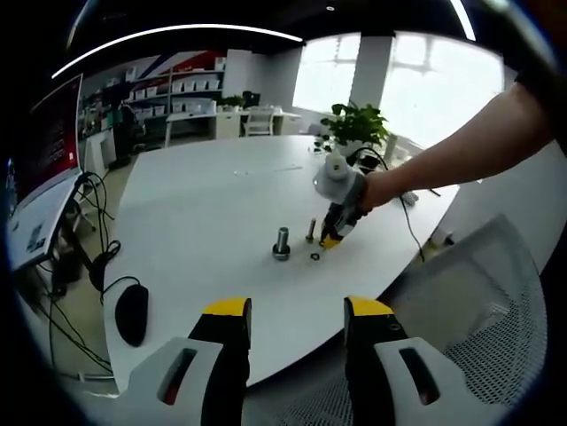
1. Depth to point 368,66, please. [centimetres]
The camera is 258.3 centimetres from point 368,66.
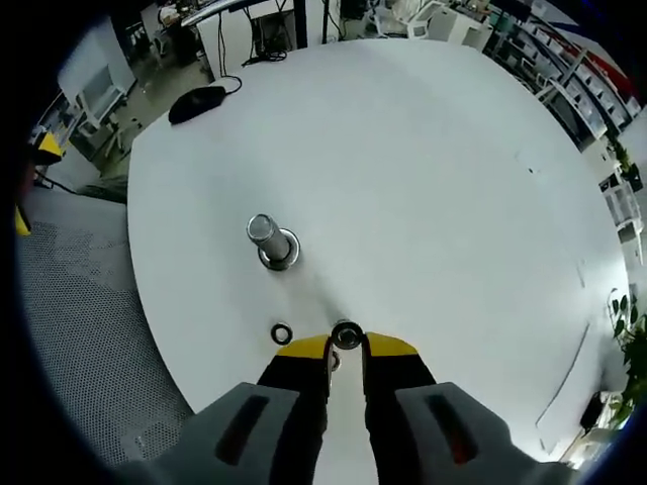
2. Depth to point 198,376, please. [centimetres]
The camera is 15.3 centimetres from point 198,376.
